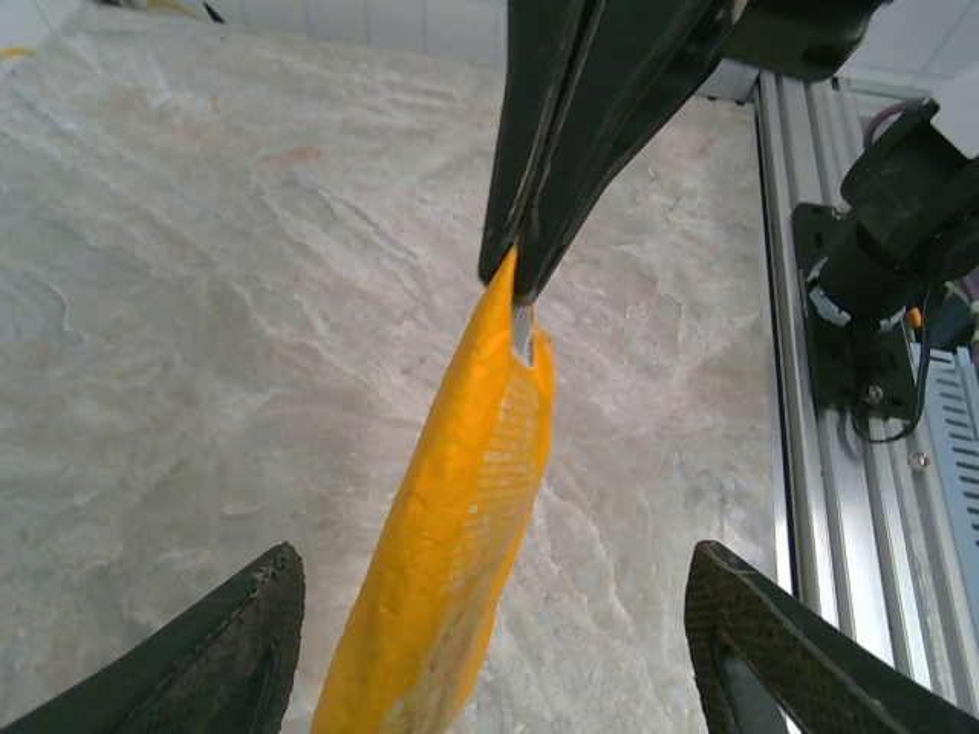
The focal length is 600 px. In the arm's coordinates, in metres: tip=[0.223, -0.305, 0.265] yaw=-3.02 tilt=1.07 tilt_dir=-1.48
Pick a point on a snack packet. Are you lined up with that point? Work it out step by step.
Snack packet: pixel (459, 519)
Spot straight below the gripper: (489, 606)
Error right in the picture ≈ -0.006 m
Error up in the picture ≈ 0.009 m
Picture right, in the arm's axes = (cos(yaw), sin(yaw)) = (cos(-3.02), sin(-3.02)) = (-0.993, -0.121)
Picture up, in the arm's axes = (-sin(yaw), cos(yaw)) = (0.121, -0.993)
Move = error right × picture right + error up × picture up = -0.006 × (-0.993, -0.121) + 0.009 × (0.121, -0.993) = (0.007, -0.008) m
New position = tip + move = (0.223, -0.305) + (0.007, -0.008) = (0.230, -0.313) m
Distance to move = √(0.007² + (-0.008)²) = 0.011 m
Lined up (within 0.02 m)? 0.011 < 0.02, so yes
